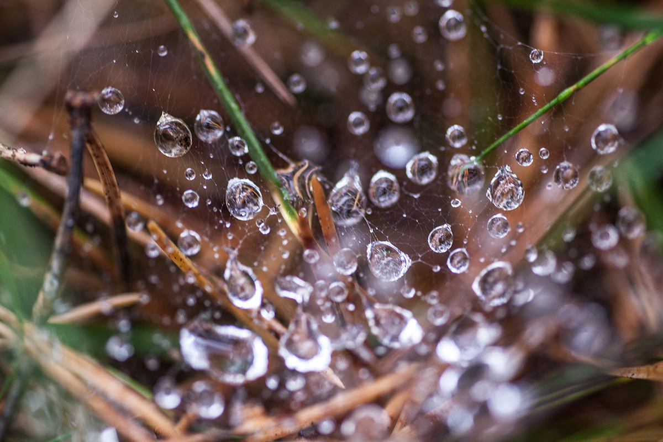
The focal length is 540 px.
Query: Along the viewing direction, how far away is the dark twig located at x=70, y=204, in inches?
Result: roughly 1.0 inches
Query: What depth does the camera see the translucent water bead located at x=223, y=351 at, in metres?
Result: roughly 0.030 metres
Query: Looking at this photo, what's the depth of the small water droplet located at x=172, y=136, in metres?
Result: roughly 0.026 metres
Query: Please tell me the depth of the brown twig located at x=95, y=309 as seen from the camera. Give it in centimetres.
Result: roughly 3.2 centimetres
